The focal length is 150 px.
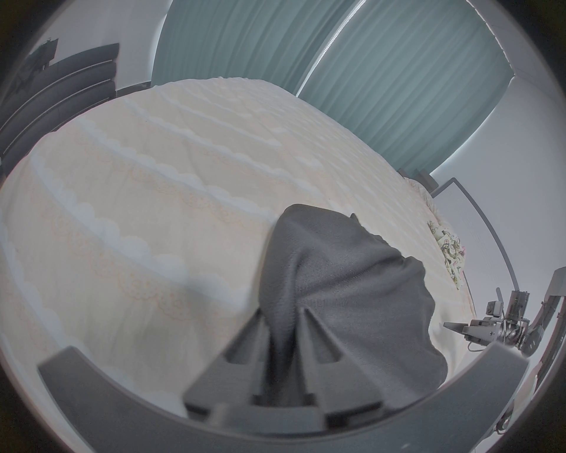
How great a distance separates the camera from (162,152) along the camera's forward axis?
12.0 centimetres

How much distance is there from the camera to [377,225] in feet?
0.833

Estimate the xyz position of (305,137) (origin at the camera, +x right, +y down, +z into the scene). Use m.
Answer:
(0.054, -0.211, 0.327)

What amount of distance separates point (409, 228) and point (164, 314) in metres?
0.542

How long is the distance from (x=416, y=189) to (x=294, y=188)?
158.1cm

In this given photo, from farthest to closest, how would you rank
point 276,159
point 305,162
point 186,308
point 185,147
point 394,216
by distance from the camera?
1. point 394,216
2. point 305,162
3. point 276,159
4. point 185,147
5. point 186,308

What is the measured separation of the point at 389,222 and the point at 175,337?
0.390 meters

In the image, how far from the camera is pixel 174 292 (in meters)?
0.075

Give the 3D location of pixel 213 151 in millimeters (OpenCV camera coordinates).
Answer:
(-79, -86, 154)

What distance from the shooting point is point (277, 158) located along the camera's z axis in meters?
0.206

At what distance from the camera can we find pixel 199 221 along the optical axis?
4.18 inches

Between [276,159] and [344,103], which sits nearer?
[276,159]

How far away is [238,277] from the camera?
0.325ft

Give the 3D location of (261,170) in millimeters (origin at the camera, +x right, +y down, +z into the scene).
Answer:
(-25, -66, 173)

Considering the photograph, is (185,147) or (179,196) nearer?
(179,196)

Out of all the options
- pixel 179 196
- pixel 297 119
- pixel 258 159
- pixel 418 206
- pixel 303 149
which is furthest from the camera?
pixel 418 206

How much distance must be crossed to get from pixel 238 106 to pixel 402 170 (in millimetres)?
1996

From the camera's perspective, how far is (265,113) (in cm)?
30.9

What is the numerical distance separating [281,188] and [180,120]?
172 millimetres

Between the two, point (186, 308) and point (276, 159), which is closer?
point (186, 308)

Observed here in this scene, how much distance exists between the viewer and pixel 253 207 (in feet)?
0.452

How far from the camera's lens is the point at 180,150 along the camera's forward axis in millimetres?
133

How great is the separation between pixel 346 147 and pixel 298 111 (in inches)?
9.26
